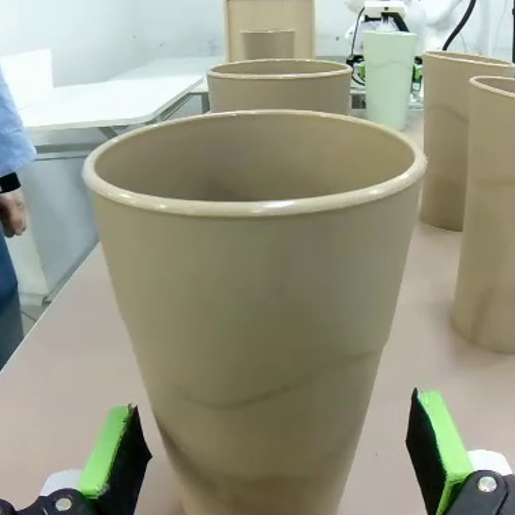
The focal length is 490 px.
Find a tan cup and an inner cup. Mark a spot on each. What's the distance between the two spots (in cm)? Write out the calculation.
Tan cup: at (256, 228), depth ≈ 9.2 cm
Inner cup: at (274, 160), depth ≈ 16.7 cm
Offset across the image ≈ 3.1 cm
Depth offset = 16.7 − 9.2 = 7.5 cm
Total distance = √(offset across the image² + depth offset²) = √(3.1² + 7.5²) = 8.1 cm
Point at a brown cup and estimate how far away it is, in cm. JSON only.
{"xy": [447, 71], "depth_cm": 36.9}
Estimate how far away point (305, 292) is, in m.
0.101
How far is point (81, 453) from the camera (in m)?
0.237
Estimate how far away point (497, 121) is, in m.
0.224
